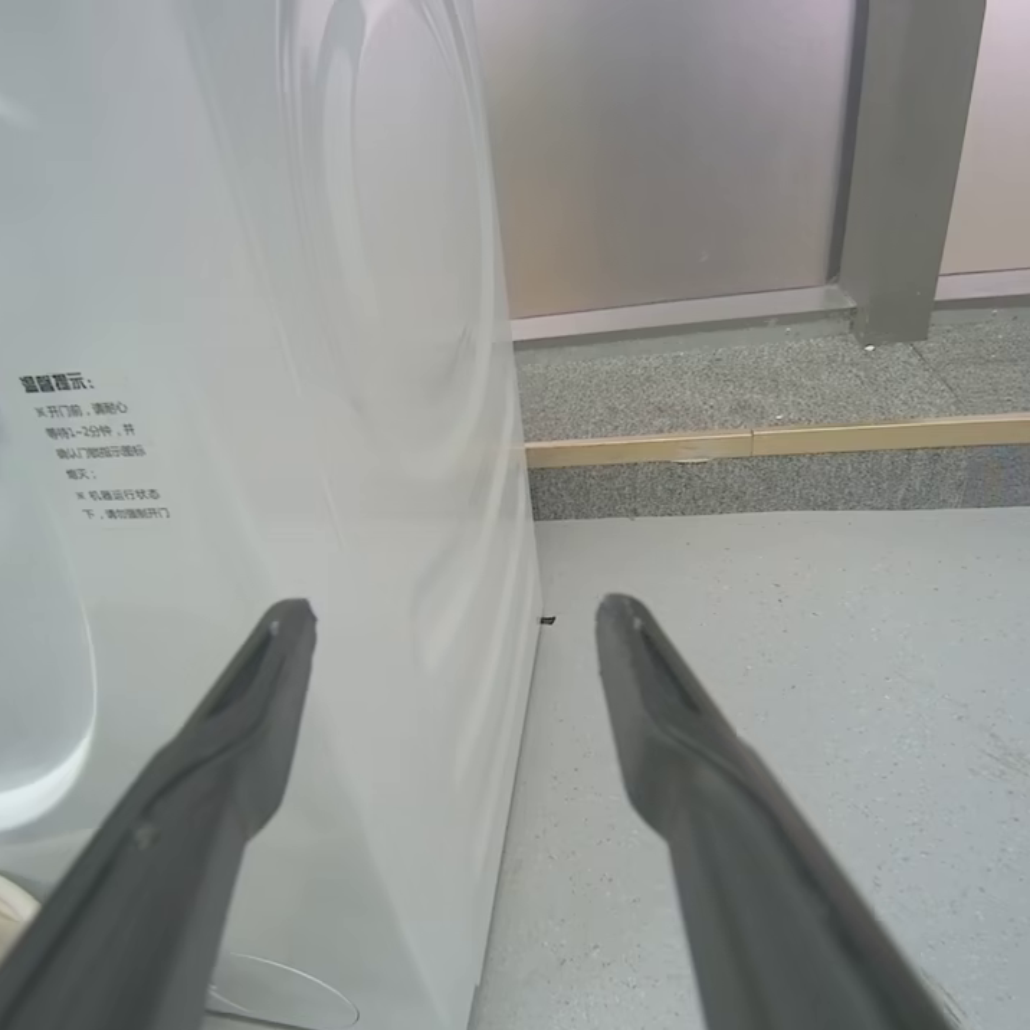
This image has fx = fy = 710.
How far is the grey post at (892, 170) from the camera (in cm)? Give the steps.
Physical span ≈ 14.3 cm
Edge pixels: (839, 165), (955, 177)
Apparent span = √((955 − 839)² + (177 − 165)²) = 117 px
Depth = focal length × physical span ÷ apparent span = 710 × 14.3 ÷ 117 = 86.8 cm
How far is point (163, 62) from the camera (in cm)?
17.0
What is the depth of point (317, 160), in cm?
24.8
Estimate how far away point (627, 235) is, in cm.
103.1
